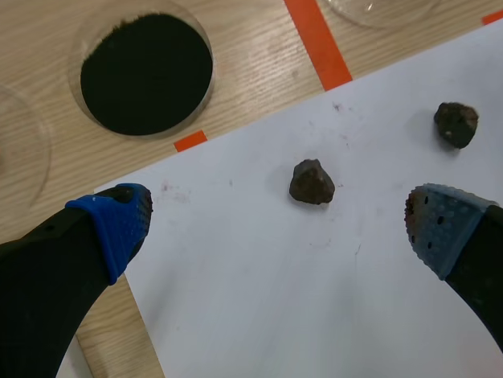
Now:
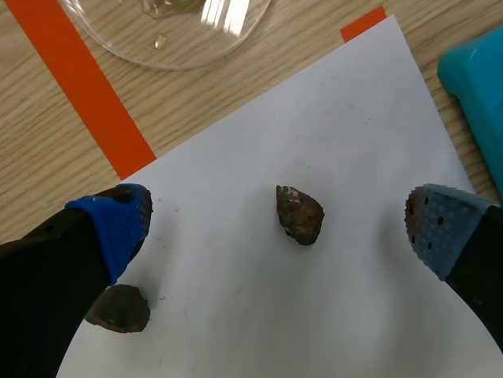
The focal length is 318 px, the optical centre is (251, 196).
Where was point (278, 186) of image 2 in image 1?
[443, 106]
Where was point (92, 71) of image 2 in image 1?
[318, 19]
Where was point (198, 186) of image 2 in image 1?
[380, 104]
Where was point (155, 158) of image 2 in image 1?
[351, 79]
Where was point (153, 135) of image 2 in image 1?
[353, 65]
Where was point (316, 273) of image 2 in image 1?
[460, 181]
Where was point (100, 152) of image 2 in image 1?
[313, 70]
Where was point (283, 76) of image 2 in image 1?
[444, 40]
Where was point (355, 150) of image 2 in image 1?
[491, 94]
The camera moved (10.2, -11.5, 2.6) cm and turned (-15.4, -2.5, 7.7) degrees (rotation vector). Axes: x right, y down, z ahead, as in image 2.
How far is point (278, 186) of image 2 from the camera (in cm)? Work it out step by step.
Match in image 1: (443, 106)
Lens distortion: small
Without the rotation = (443, 106) rotated by (15.4, 2.5, -7.7) degrees = (469, -33)
Disparity in y = -33 - 186 = -219 px
Pixels from centre = -33 - 196 = -229 px
Depth = (focal length * move down - pixels from centre * move ahead) / disparity = (318 * (-11.5) - (-229) * 2.6) / (-219) = (-3657 - (-595.4)) / (-219) = -3061.6 / (-219) = 14.0 cm
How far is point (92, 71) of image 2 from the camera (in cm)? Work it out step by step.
Match in image 1: (318, 19)
Lens distortion: small
Without the rotation = (318, 19) rotated by (15.4, 2.5, -7.7) degrees = (313, -130)
Disparity in x = 313 - 92 = 221 px
Pixels from centre = 313 - 251 = 62 px
Depth = (focal length * move right - pixels from centre * move ahead) / disparity = (318 * 10.2 - 62 * 2.6) / 221 = (3243.6 - 161.2) / 221 = 3082.4 / 221 = 13.9 cm
